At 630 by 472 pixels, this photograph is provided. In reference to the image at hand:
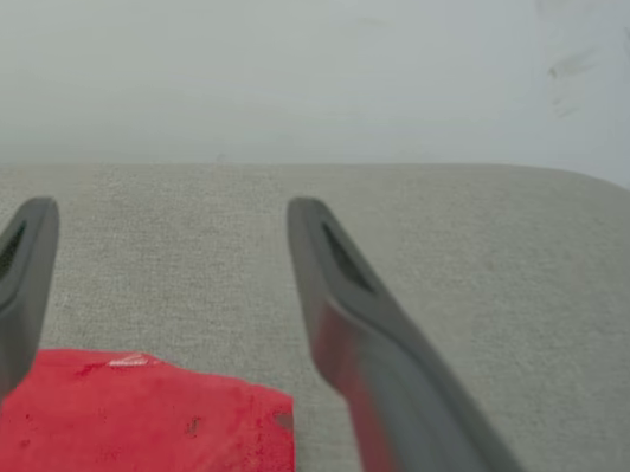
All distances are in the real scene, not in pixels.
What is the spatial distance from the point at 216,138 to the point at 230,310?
35.1cm

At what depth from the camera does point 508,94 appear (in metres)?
0.66

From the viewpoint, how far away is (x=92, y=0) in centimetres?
52.8

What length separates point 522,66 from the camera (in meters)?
0.64

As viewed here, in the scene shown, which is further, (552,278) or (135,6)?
(135,6)

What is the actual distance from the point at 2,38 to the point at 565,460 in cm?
57.3

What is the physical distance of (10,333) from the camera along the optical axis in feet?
0.25

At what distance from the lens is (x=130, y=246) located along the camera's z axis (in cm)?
35.9

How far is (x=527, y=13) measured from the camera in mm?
608

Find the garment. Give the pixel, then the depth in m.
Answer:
(145, 460), 0.233 m

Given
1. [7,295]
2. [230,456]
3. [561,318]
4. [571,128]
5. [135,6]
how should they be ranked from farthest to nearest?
[571,128], [135,6], [561,318], [230,456], [7,295]

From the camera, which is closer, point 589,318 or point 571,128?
point 589,318

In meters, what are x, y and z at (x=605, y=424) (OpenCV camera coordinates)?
(0.126, 0.083, 0.303)

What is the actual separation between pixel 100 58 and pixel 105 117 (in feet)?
0.22

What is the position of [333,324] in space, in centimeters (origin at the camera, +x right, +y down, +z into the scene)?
(0.2, 1.3, 8.8)

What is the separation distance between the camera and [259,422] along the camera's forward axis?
248mm

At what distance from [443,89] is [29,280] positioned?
23.93 inches

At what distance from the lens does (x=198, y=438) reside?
0.787 ft
